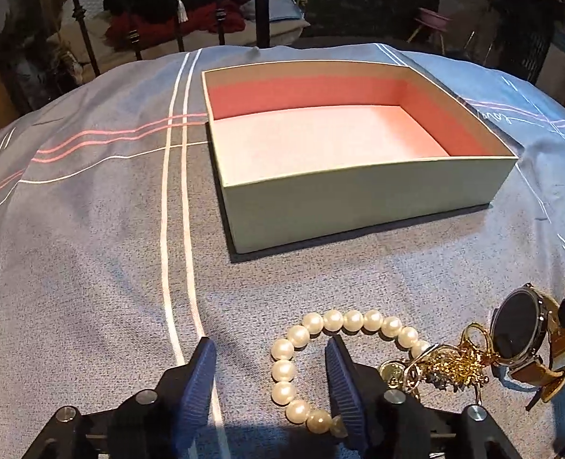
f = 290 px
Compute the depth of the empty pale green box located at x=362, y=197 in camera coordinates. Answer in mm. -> 140
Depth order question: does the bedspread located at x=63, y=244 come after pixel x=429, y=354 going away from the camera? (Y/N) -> Y
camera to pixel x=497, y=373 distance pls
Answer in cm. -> 10.1
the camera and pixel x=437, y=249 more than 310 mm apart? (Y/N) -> N
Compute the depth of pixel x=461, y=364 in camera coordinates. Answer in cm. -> 10.6
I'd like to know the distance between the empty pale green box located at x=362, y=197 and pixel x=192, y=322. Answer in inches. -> 4.0
